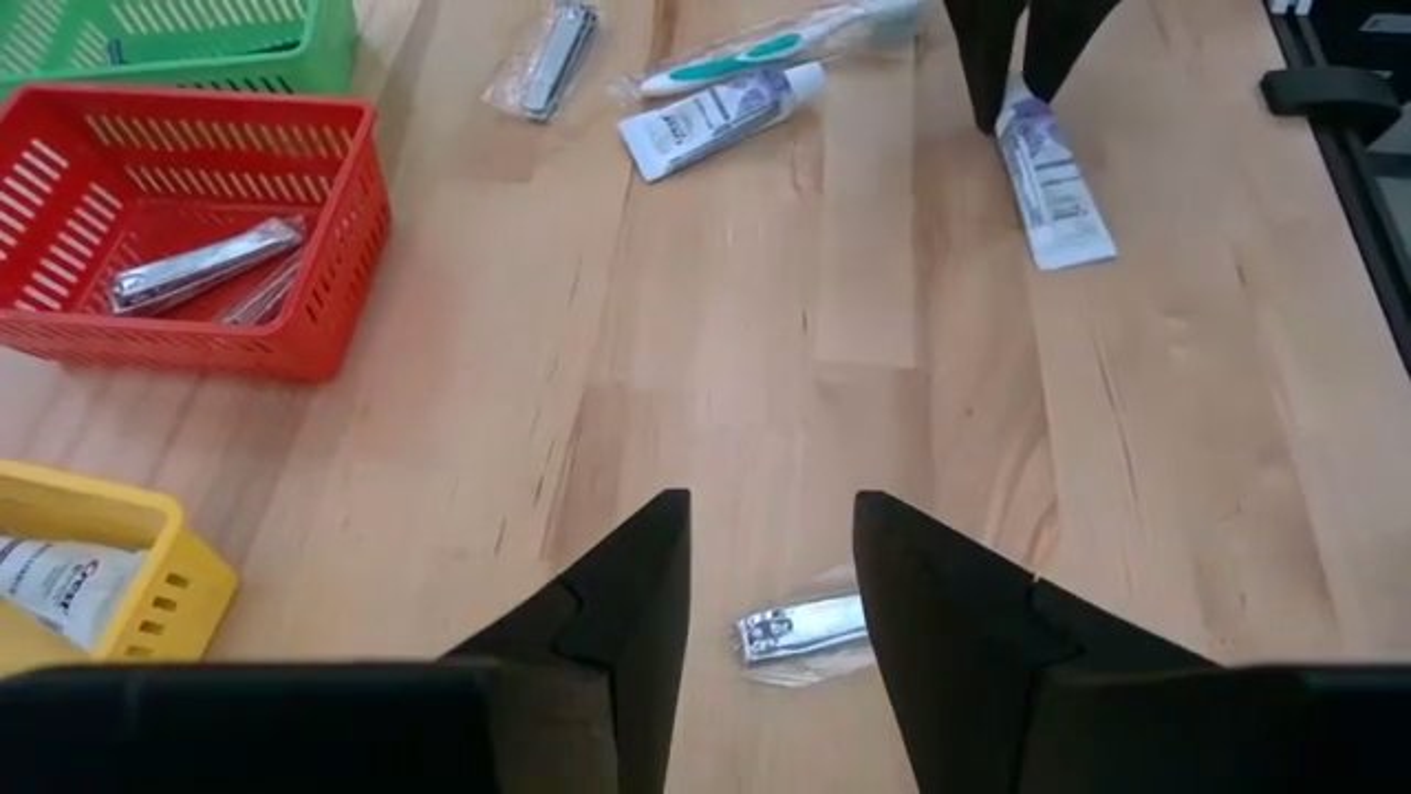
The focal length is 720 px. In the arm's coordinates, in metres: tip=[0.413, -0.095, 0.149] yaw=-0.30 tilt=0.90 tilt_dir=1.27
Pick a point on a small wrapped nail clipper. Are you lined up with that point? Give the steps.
Small wrapped nail clipper: pixel (799, 631)
Going straight down, the gripper lands at: (740, 695)
Error right in the picture ≈ 0.020 m
Error up in the picture ≈ 0.018 m
Picture right, in the arm's axes = (cos(yaw), sin(yaw)) = (cos(-0.30), sin(-0.30)) = (0.955, -0.296)
Picture up, in the arm's axes = (-sin(yaw), cos(yaw)) = (0.296, 0.955)
Move = error right × picture right + error up × picture up = 0.020 × (0.955, -0.296) + 0.018 × (0.296, 0.955) = (0.024, 0.011) m
Target = tip + move = (0.413, -0.095) + (0.024, 0.011) = (0.437, -0.084) m
Distance to move = √(0.024² + 0.011²) = 0.026 m
Lined up (within 0.02 m)? 0.026 ≥ 0.02, so no
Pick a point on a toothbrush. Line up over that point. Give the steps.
Toothbrush: pixel (772, 51)
Going straight down, the gripper lands at: (740, 695)
Error right in the picture ≈ 0.021 m
Error up in the picture ≈ 0.304 m
Picture right, in the arm's axes = (cos(yaw), sin(yaw)) = (cos(-0.30), sin(-0.30)) = (0.955, -0.296)
Picture up, in the arm's axes = (-sin(yaw), cos(yaw)) = (0.296, 0.955)
Move = error right × picture right + error up × picture up = 0.021 × (0.955, -0.296) + 0.304 × (0.296, 0.955) = (0.110, 0.284) m
Target = tip + move = (0.413, -0.095) + (0.110, 0.284) = (0.523, 0.189) m
Distance to move = √(0.110² + 0.284²) = 0.305 m
Lined up before moving (within 0.02 m)? 0.305 ≥ 0.02, so no
